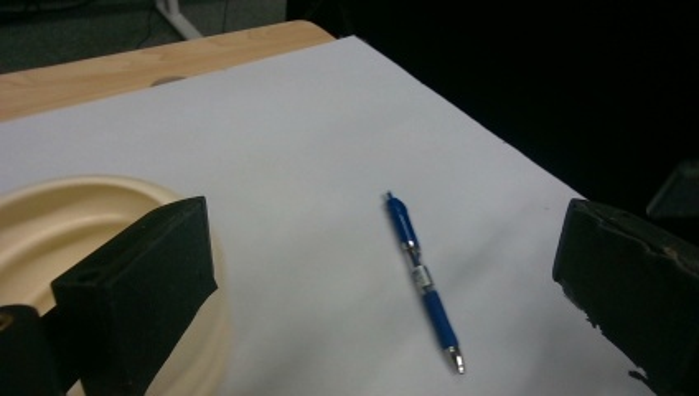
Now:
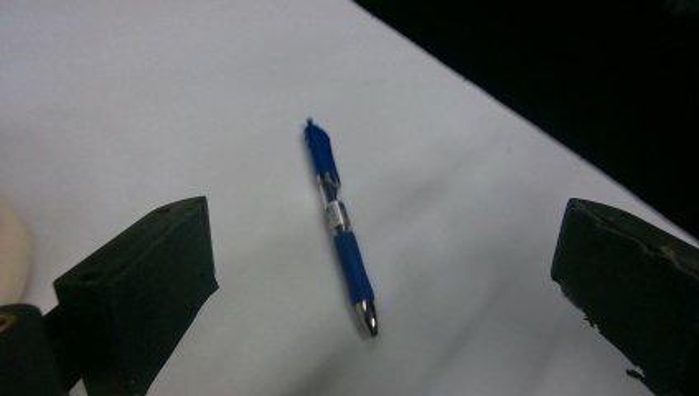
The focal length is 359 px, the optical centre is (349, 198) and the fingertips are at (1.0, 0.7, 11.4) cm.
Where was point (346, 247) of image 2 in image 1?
[432, 303]
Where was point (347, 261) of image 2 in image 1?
[434, 315]
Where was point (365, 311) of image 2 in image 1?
[452, 354]
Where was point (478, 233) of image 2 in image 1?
[530, 286]
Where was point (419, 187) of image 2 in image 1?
[480, 249]
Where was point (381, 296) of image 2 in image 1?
[464, 341]
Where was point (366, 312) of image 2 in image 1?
[455, 355]
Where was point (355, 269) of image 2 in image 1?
[441, 321]
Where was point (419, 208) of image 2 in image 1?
[482, 268]
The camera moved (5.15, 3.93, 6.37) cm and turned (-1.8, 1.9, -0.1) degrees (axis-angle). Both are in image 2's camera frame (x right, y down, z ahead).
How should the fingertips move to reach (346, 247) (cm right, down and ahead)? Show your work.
Match in image 1: (432, 303)
Lens distortion: small
With the camera's turn undone = (432, 303) rotated by (1.8, -1.9, 0.1) degrees = (419, 290)
Disparity in x = 419 - 346 = 73 px
Pixels from centre = 419 - 349 = 70 px
Depth = (focal length × move right - pixels from centre × move ahead) / disparity = (359 × 5.15 - 70 × 6.37) / 73 = (1848.85 - 445.9) / 73 = 1402.95 / 73 = 19.2 cm
Right of the camera = (x - centre x) × depth / focal length = (346 - 349) × 19.2 / 359 = -0.2 cm
Down from the camera = (y - centre y) × depth / focal length = (247 - 198) × 19.2 / 359 = 2.6 cm
From the fingertips = (right, down, depth) - fingertips = (-0.2, 2.6, 19.2) - (1.0, 0.7, 11.4) = (-1.2, 1.9, 7.8) cm
Between the fingers? no
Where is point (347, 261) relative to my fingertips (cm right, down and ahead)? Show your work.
Match in image 1: (434, 315)
Lens distortion: small
With the camera's turn undone = (434, 315) rotated by (1.8, -1.9, 0.1) degrees = (421, 302)
Disparity in x = 421 - 347 = 74 px
Pixels from centre = 421 - 349 = 72 px
Depth = (focal length × move right - pixels from centre × move ahead) / disparity = (359 × 5.15 - 72 × 6.37) / 74 = (1848.85 - 458.64) / 74 = 1390.21 / 74 = 18.8 cm
Right of the camera = (x - centre x) × depth / focal length = (347 - 349) × 18.8 / 359 = -0.1 cm
Down from the camera = (y - centre y) × depth / focal length = (261 - 198) × 18.8 / 359 = 3.3 cm
From the fingertips = (right, down, depth) - fingertips = (-0.1, 3.3, 18.8) - (1.0, 0.7, 11.4) = (-1.1, 2.6, 7.4) cm
Between the fingers? no
